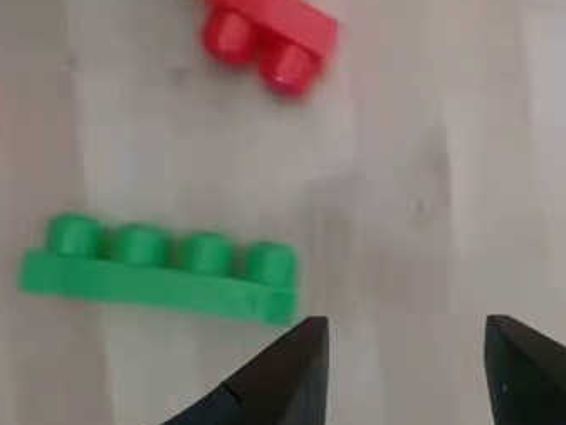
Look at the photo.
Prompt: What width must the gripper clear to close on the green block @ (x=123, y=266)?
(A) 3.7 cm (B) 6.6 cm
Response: (A)

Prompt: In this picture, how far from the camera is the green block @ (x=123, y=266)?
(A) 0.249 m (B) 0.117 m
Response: (A)

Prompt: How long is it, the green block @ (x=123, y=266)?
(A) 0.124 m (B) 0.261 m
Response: (A)

